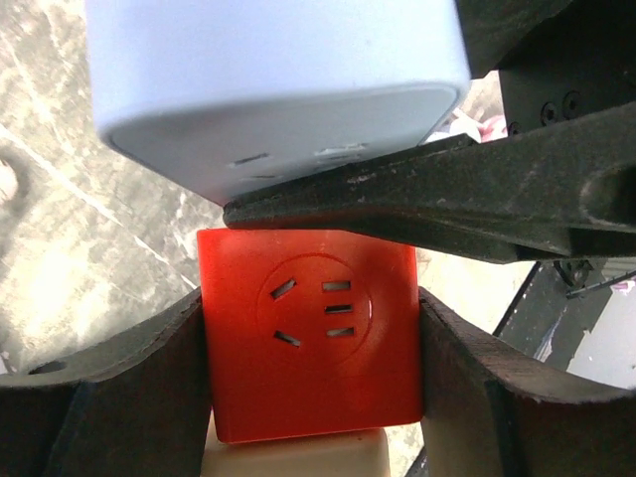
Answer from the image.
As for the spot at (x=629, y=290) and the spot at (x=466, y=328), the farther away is the spot at (x=629, y=290).
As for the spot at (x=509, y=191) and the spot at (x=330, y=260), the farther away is the spot at (x=330, y=260).
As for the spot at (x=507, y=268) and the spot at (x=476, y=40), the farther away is the spot at (x=507, y=268).
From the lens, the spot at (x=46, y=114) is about 27.3 centimeters away.
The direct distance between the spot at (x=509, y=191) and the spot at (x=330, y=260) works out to 5.7 centimeters.
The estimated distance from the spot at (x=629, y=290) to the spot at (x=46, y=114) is 65.1 centimeters.
